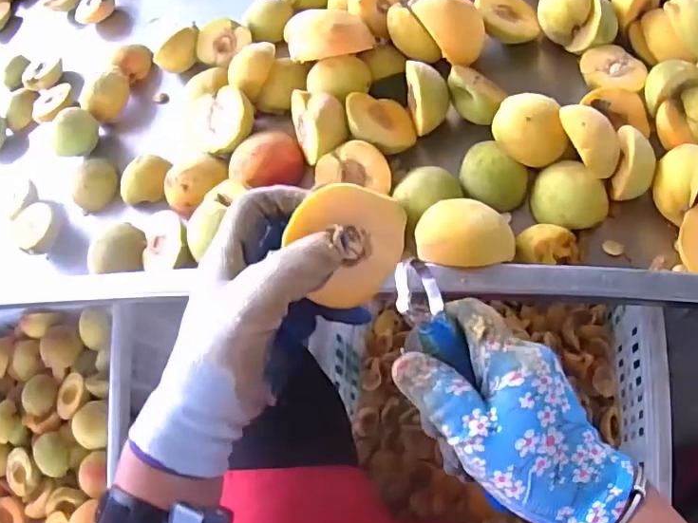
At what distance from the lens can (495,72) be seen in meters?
0.52

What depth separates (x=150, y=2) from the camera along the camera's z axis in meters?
0.69

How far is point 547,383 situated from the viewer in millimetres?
259

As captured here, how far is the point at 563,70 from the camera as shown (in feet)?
1.72

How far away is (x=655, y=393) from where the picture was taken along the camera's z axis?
497 millimetres

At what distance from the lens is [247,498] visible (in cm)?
41.8

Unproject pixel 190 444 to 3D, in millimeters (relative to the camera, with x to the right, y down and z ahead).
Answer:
(-86, 98, 297)

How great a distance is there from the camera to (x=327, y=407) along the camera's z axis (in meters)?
0.50

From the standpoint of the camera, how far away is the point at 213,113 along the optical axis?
0.52 m

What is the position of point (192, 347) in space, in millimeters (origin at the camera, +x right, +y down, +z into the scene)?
(-82, 44, 297)

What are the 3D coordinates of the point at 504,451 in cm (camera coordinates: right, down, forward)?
(7.2, 8.4, 24.8)

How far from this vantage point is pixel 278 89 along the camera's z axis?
0.54 meters
